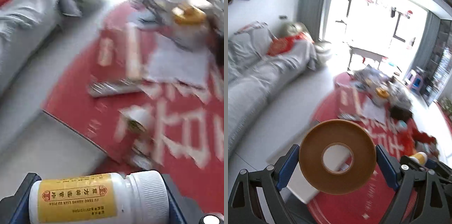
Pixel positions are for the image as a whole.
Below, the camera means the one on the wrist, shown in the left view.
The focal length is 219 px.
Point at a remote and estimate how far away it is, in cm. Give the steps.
Pixel: (114, 87)
Endpoints: (88, 91), (142, 84)
Apparent size = √((142 - 88)² + (91 - 84)²) = 54 px
Actual size ≈ 12.1 cm
Distance from the camera = focal length · actual size / apparent size = 219 · 12.1 / 54 = 49.1 cm
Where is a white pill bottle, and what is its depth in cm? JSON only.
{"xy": [96, 208], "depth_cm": 8.6}
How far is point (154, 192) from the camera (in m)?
0.092
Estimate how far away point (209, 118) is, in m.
0.390
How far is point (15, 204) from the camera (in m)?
0.085
